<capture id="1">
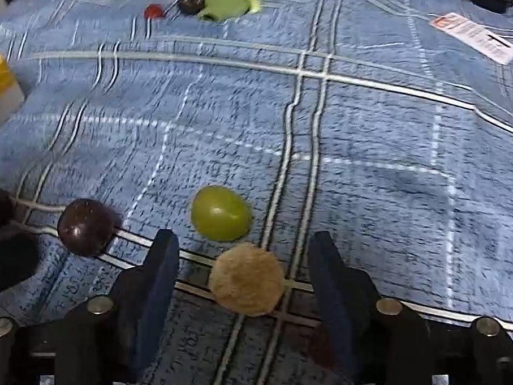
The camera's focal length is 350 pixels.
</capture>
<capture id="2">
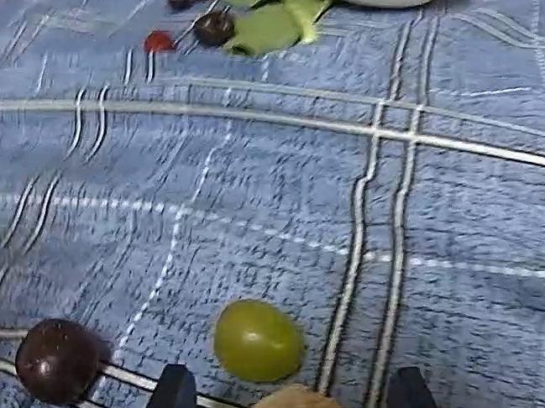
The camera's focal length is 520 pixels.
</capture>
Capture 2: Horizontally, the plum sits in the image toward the left.
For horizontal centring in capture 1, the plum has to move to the right.
